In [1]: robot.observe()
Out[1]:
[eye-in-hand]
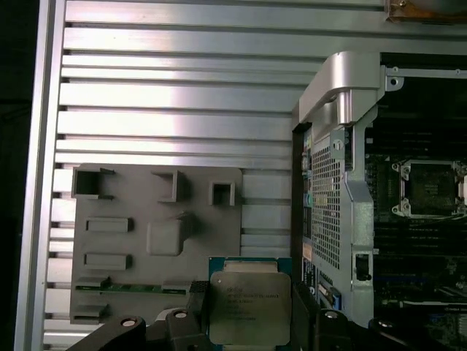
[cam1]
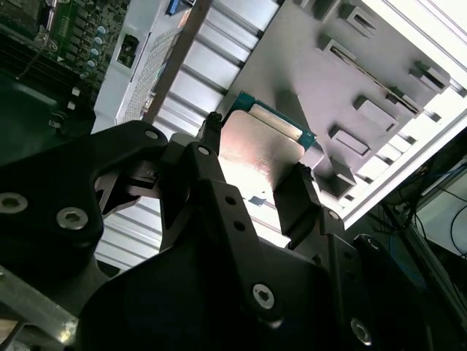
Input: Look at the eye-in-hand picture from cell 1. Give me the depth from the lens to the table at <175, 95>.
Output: 398 mm.
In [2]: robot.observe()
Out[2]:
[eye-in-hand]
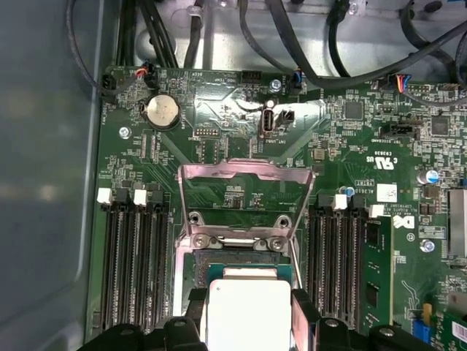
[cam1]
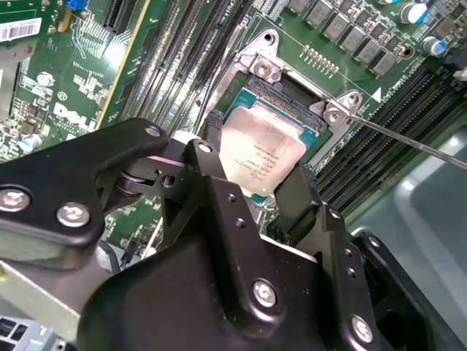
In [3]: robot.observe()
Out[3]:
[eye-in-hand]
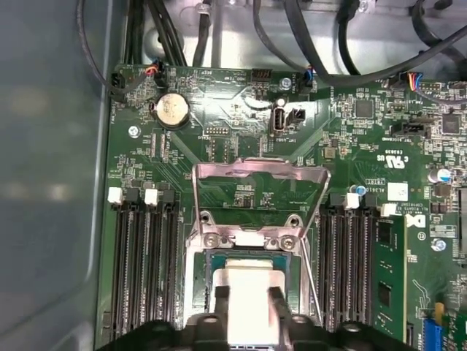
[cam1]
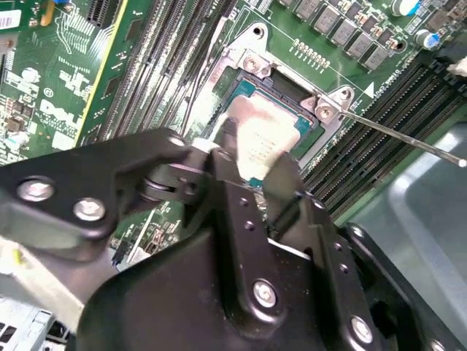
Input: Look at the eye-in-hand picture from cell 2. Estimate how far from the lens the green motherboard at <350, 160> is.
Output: 186 mm.
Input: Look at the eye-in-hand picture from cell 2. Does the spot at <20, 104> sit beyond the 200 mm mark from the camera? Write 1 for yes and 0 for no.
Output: 0
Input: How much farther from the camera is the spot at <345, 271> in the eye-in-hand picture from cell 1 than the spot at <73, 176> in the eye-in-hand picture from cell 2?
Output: 71 mm.
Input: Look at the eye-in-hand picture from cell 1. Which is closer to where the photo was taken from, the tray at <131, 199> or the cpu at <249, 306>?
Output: The cpu.
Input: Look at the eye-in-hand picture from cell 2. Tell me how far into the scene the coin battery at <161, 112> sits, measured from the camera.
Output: 178 mm.
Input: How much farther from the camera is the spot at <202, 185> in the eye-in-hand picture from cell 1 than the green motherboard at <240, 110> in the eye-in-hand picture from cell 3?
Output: 201 mm.
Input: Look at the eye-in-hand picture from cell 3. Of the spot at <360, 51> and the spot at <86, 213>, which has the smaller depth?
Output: The spot at <86, 213>.
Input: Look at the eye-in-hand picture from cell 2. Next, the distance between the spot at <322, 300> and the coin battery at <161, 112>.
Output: 152 mm.
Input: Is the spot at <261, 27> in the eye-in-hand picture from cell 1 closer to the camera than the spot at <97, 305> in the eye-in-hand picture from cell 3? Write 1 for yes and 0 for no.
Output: 0
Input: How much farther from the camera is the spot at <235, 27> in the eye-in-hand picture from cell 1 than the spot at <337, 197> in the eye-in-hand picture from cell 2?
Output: 239 mm.
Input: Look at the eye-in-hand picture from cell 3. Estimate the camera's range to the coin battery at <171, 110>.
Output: 177 mm.
